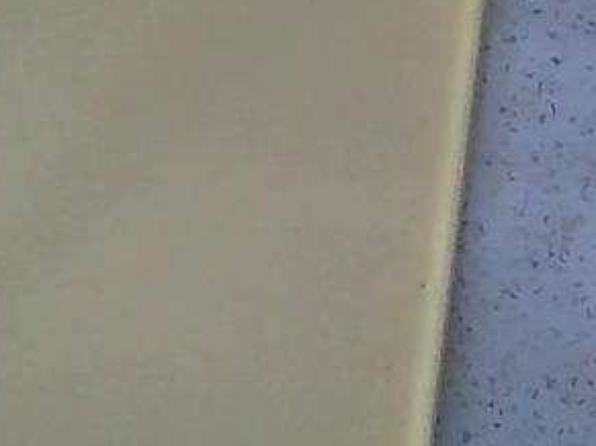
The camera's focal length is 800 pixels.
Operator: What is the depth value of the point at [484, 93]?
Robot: 218 mm.
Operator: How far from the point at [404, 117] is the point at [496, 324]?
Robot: 62 mm.
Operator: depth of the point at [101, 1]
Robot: 249 mm.
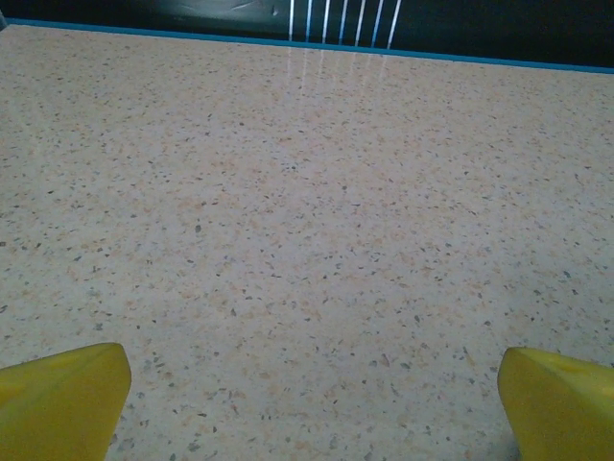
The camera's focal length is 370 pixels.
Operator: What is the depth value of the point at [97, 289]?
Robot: 179 mm.
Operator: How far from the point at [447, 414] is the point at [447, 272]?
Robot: 75 mm.
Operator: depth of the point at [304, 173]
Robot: 248 mm.
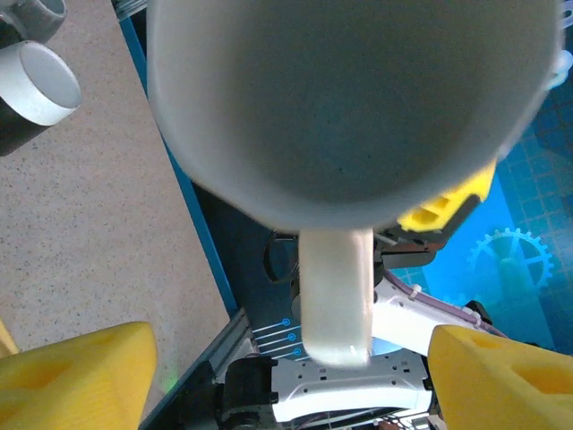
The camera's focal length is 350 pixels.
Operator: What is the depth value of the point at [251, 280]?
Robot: 784 mm.
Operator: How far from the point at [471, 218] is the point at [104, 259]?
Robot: 657 mm.
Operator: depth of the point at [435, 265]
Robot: 723 mm.
